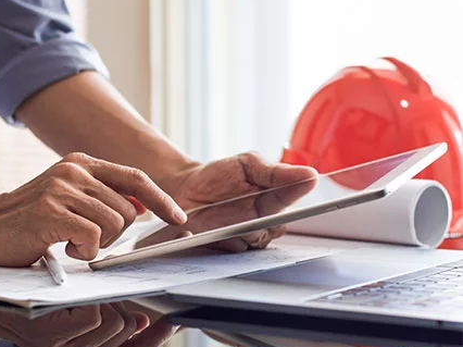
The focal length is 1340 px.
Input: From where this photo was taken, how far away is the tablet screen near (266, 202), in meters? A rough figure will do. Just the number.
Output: 0.86
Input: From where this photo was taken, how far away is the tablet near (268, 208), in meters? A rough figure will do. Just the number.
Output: 0.84
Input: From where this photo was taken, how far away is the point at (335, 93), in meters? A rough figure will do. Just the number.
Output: 1.02
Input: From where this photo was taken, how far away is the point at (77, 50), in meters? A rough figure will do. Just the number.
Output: 1.13
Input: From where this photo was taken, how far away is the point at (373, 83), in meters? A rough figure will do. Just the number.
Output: 1.00
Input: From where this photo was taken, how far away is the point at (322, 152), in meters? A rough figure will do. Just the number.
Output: 1.02
